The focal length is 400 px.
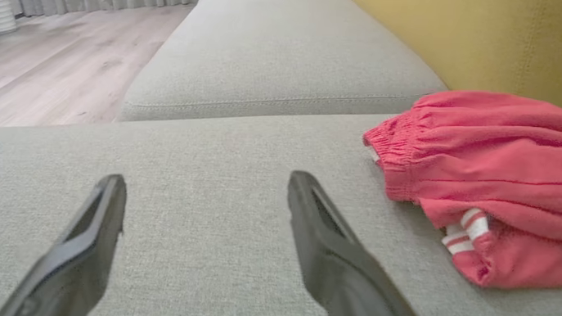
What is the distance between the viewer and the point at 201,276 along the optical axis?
0.251 meters

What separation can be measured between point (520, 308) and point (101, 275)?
24.5 centimetres

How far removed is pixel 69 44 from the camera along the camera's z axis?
2407 mm

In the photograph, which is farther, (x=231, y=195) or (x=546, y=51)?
(x=546, y=51)

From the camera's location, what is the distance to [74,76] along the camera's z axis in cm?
184.4

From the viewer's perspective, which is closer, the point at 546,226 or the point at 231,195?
the point at 546,226

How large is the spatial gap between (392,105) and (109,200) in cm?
59.3

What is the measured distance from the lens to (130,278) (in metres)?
0.246

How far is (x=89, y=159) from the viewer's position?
1.223 ft

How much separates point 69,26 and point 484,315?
11.332 feet

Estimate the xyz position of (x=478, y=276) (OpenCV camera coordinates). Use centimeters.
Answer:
(11.2, 6.8, 25.6)

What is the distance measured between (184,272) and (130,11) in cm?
361.4

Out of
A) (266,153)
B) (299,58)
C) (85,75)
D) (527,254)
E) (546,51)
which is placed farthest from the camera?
(85,75)

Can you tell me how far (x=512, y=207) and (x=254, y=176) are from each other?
0.178m

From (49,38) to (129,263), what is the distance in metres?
2.962

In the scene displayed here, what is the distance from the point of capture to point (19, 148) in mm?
405

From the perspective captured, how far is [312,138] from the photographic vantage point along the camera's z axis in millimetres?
420

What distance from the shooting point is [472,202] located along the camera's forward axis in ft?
0.874

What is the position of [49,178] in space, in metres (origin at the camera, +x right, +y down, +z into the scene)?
(-0.212, 0.019, 0.340)

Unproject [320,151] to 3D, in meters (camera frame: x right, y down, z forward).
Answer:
(0.035, -0.007, 0.394)

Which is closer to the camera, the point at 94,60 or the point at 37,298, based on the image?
the point at 37,298

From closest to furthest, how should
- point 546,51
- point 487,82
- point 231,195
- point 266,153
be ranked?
point 231,195, point 266,153, point 546,51, point 487,82

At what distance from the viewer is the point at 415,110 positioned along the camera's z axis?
0.337 m
